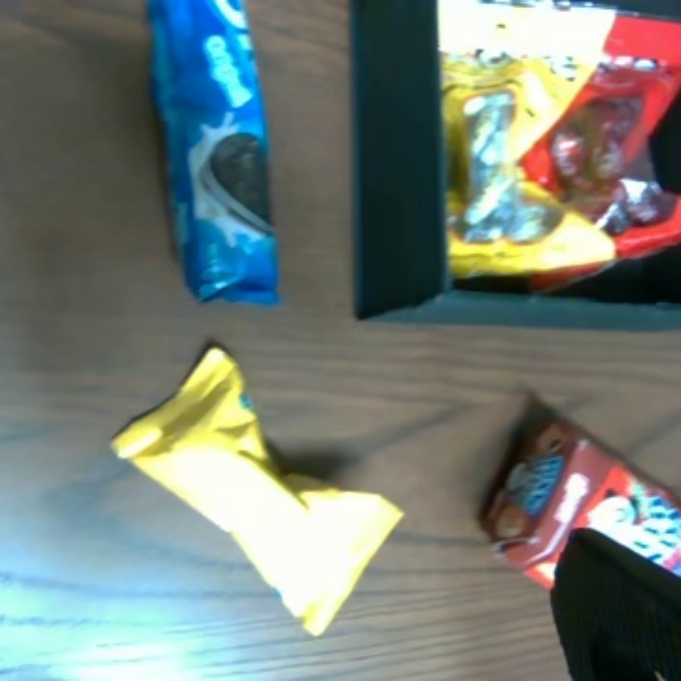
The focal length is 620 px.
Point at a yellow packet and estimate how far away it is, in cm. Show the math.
Location: (311, 528)
Edge pixels: (169, 399), (359, 576)
Size in the image = √((359 - 169)² + (576 - 399)²) = 260 px
Actual size ≈ 11.8 cm
Depth = focal length × actual size / size in the image = 620 × 11.8 / 260 = 28.1 cm
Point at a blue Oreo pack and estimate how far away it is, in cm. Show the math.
Location: (207, 74)
Edge pixels: (169, 158), (267, 145)
Size in the image = √((267 - 169)² + (158 - 145)²) = 99 px
Actual size ≈ 4.4 cm
Depth = focal length × actual size / size in the image = 620 × 4.4 / 99 = 27.6 cm
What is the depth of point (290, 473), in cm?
30.4
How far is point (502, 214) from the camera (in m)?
0.295
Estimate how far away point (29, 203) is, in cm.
27.9
